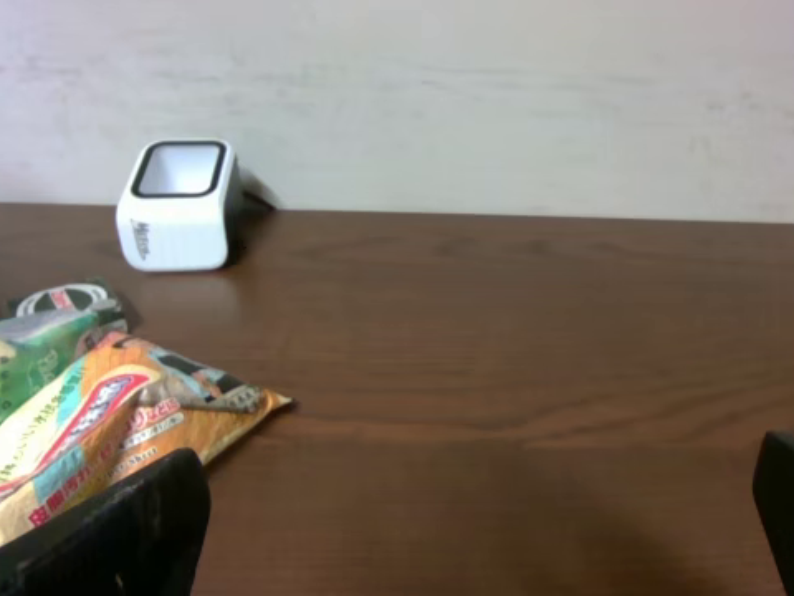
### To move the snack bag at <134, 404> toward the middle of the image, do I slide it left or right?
right

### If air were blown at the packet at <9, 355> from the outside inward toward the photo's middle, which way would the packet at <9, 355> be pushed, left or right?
right

